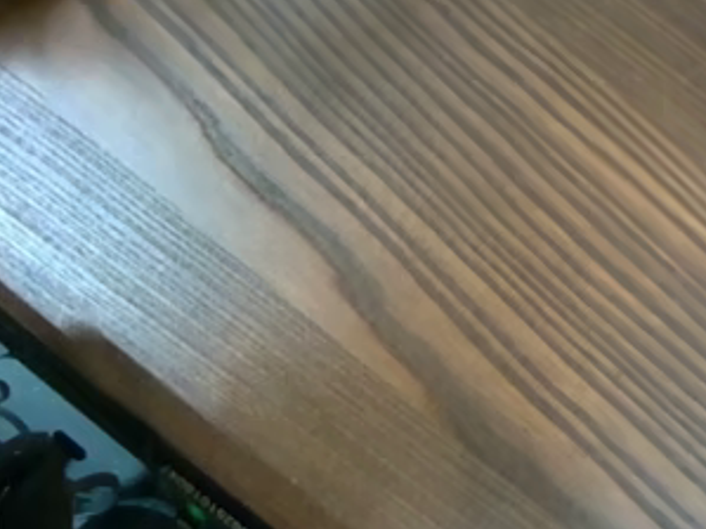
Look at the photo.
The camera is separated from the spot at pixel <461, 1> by 30 cm.
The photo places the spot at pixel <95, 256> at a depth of 34 cm.
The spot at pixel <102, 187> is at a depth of 33 cm.
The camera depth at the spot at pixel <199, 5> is 31 cm.
